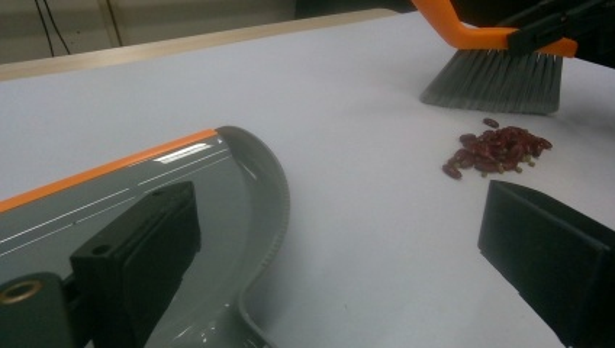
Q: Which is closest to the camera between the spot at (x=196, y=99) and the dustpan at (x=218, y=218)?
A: dustpan at (x=218, y=218)
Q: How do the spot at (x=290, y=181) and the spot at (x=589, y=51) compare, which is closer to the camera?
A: spot at (x=290, y=181)
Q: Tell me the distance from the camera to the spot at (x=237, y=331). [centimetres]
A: 14.1
